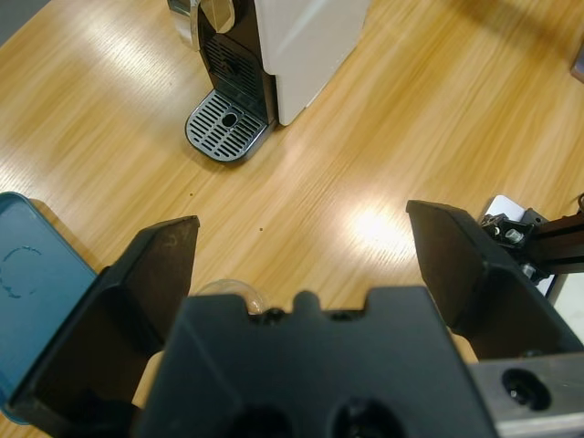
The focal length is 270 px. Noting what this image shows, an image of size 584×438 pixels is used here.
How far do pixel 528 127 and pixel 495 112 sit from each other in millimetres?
50

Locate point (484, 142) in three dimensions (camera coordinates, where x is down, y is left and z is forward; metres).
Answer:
(-0.126, -0.252, 0.363)

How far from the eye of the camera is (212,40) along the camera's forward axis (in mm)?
249

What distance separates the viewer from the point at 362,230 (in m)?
0.335

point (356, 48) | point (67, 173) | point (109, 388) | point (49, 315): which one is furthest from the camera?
point (356, 48)

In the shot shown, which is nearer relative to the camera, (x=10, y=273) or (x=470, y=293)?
(x=470, y=293)

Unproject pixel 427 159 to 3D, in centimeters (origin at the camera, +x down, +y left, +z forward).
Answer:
(-10.2, -17.0, 35.6)

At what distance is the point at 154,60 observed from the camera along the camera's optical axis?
366 millimetres

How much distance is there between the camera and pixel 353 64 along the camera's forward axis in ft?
1.238

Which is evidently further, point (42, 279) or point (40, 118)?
point (40, 118)

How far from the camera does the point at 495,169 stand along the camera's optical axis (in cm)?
35.7

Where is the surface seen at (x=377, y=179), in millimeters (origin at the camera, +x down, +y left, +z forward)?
(-74, -102, 348)

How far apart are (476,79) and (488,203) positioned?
0.599 feet

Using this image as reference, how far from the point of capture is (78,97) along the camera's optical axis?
0.352 m

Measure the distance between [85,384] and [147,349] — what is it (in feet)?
0.076

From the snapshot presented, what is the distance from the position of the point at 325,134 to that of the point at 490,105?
0.781ft

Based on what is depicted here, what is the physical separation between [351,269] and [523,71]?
39.2 cm

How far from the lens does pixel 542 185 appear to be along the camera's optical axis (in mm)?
355

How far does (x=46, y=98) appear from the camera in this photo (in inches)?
13.78

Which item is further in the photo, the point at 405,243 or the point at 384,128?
the point at 384,128

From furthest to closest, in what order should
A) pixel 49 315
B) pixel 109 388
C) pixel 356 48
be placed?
pixel 356 48, pixel 49 315, pixel 109 388

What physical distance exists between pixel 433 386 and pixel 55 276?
404 mm

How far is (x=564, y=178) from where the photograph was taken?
35.9 cm
